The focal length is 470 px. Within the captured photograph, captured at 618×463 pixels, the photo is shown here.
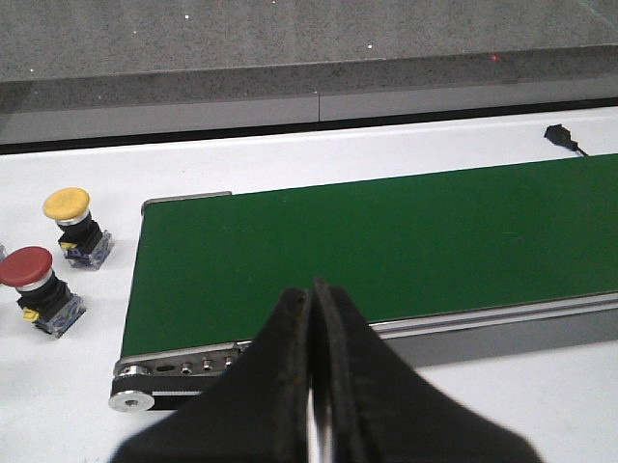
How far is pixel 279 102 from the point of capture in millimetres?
587

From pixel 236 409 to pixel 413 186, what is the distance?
382mm

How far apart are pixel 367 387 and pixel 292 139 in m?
0.546

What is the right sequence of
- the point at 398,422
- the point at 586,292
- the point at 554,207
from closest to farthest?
the point at 398,422, the point at 586,292, the point at 554,207

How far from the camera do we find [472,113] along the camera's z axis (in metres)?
0.631

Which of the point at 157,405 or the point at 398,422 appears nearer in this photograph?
the point at 398,422

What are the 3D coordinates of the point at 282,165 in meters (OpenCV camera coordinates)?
(-0.033, -0.054, 0.566)

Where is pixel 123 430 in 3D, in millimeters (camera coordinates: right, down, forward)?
(-136, 161, 348)

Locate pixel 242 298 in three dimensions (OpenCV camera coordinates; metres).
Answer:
(-0.049, 0.065, 0.347)

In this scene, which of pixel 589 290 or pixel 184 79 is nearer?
pixel 589 290

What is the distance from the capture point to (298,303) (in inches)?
4.18

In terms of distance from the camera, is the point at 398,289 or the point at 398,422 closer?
the point at 398,422

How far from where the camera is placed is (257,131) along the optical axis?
2.024 feet

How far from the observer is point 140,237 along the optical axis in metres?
0.393

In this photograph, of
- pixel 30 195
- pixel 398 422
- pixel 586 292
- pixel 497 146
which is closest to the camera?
pixel 398 422

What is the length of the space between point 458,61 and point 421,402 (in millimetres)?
561

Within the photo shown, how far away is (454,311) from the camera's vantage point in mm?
337

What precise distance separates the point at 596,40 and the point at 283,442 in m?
0.664

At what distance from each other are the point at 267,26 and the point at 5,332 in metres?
0.453

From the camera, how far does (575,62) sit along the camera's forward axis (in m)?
0.585

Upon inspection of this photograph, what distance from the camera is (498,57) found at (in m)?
0.568

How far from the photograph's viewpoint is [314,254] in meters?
0.376

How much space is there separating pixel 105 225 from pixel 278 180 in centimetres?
19.0
